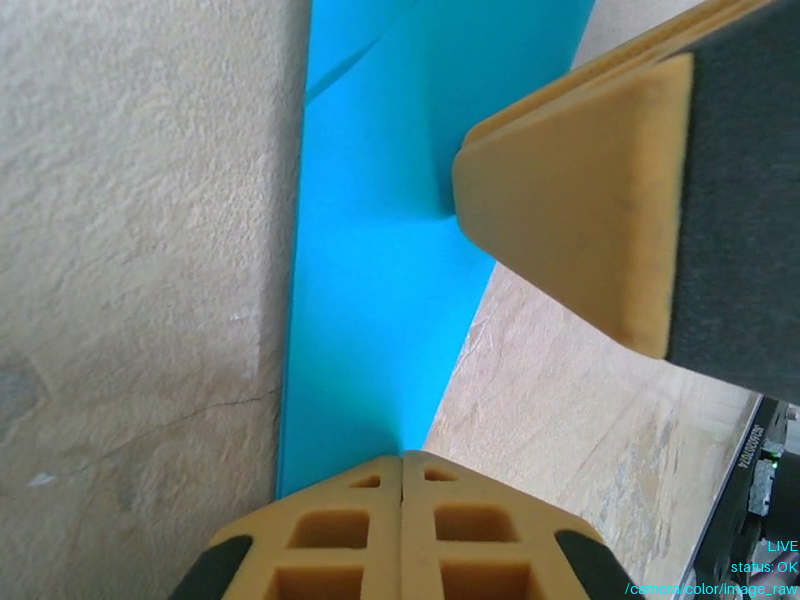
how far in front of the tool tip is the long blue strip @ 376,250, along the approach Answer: 0.007 m
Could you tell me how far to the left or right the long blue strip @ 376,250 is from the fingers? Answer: 0.004 m to the left
